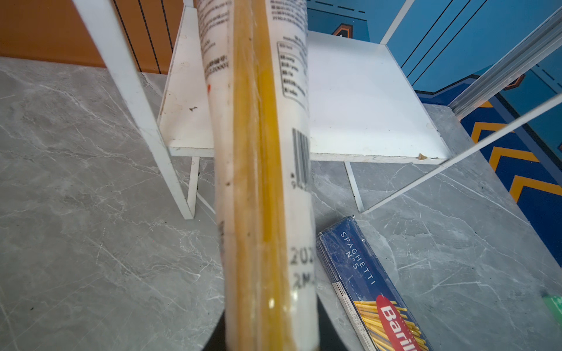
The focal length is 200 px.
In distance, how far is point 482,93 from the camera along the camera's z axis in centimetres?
54.2

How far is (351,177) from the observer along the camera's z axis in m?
0.377

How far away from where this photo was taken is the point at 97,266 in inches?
9.30

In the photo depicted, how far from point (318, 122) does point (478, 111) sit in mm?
672

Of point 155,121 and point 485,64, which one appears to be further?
point 485,64

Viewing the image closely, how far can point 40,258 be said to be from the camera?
0.753ft

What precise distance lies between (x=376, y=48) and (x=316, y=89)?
155 mm

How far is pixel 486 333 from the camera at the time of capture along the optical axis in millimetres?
295

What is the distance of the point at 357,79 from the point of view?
0.243 meters

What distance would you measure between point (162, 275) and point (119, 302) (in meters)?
0.048

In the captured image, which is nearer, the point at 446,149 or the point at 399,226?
the point at 446,149

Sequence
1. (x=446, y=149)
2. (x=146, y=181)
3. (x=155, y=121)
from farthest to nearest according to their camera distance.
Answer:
(x=146, y=181) → (x=446, y=149) → (x=155, y=121)

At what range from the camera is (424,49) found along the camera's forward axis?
453 mm

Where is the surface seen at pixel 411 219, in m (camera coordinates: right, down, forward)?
(0.252, 0.082, 0.362)

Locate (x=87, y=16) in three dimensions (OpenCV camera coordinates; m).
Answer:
(-0.071, -0.056, 0.075)

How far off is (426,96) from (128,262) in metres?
0.772

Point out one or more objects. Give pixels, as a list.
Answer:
- pale pack [261, 182]

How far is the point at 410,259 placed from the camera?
325mm
